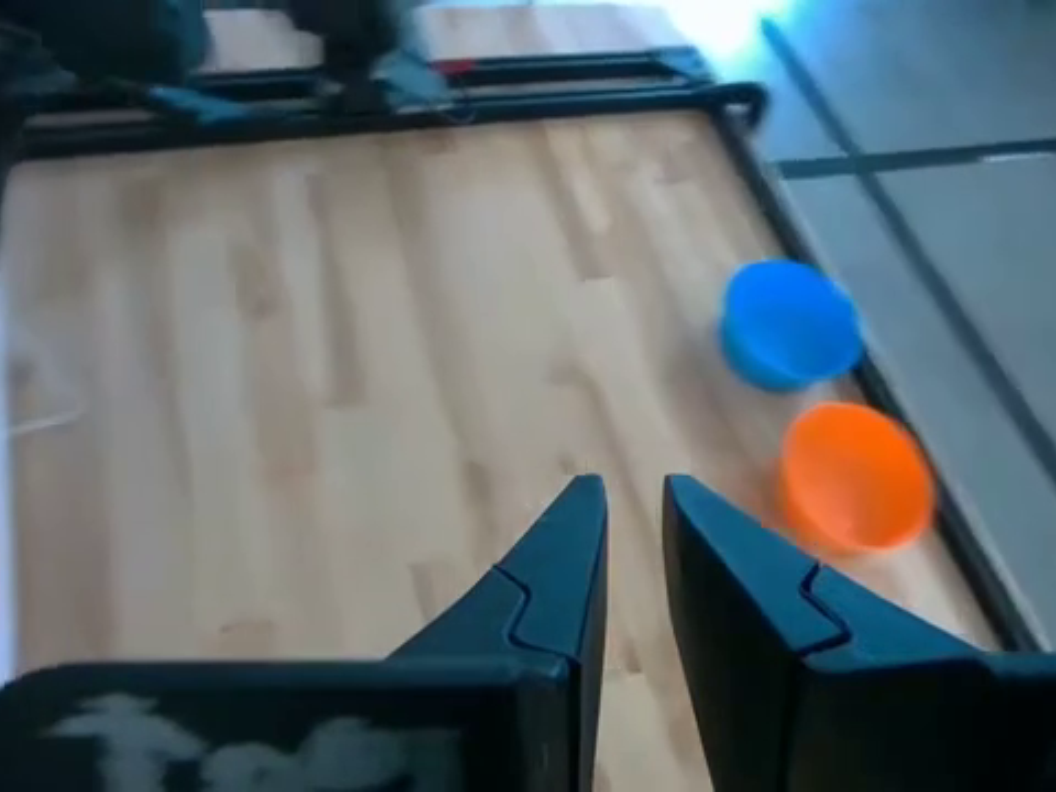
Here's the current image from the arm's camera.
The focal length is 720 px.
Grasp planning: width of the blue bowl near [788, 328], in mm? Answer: My estimate is 121mm.
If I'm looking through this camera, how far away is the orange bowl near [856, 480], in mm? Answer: Maybe 580mm.
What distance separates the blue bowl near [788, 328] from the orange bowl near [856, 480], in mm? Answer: The distance is about 146mm.
